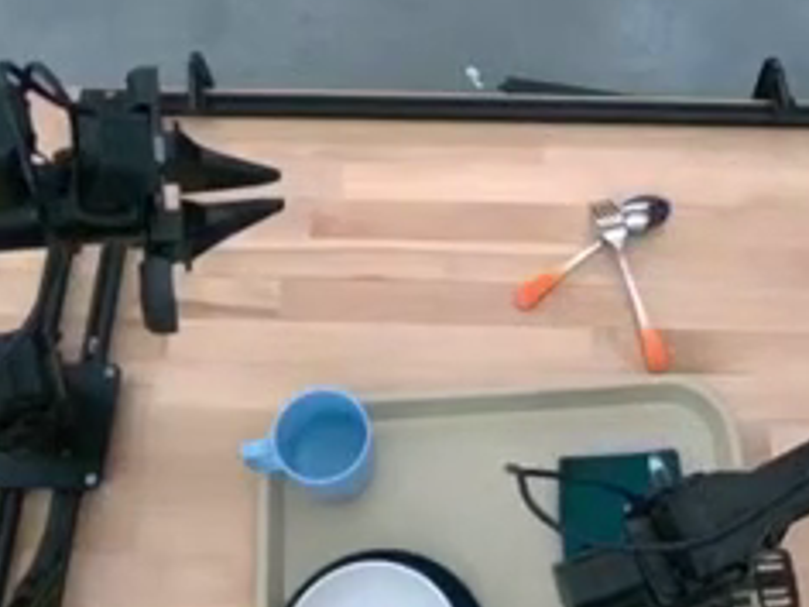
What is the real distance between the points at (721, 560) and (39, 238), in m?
0.495
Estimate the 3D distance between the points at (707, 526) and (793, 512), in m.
0.059
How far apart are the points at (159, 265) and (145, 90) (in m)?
0.131
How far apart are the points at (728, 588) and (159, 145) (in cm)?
49.1
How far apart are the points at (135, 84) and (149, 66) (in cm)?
1.7
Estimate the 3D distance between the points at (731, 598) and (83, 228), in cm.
57.8
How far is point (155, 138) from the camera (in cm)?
74.9
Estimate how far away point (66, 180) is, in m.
0.703
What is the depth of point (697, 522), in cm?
73.9
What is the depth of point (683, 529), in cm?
74.3
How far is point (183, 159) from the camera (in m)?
0.736
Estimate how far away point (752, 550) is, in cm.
71.9
